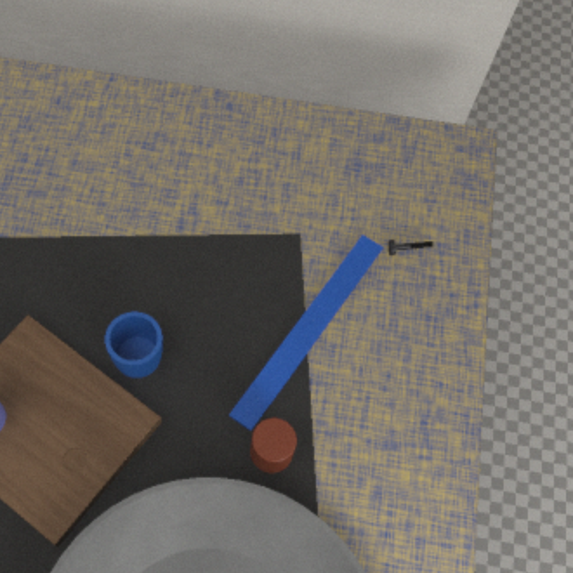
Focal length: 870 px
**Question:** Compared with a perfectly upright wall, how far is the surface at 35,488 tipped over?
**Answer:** 90 degrees

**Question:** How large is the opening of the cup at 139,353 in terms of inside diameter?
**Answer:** 4 cm

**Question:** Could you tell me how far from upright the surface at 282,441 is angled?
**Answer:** 90 degrees

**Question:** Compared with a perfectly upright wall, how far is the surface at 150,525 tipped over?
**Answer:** 53 degrees

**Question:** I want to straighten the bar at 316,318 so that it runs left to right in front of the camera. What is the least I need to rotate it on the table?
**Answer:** 56 degrees

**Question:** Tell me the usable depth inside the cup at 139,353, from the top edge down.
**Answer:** 4 cm

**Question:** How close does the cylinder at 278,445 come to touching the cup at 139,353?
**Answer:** 10 cm

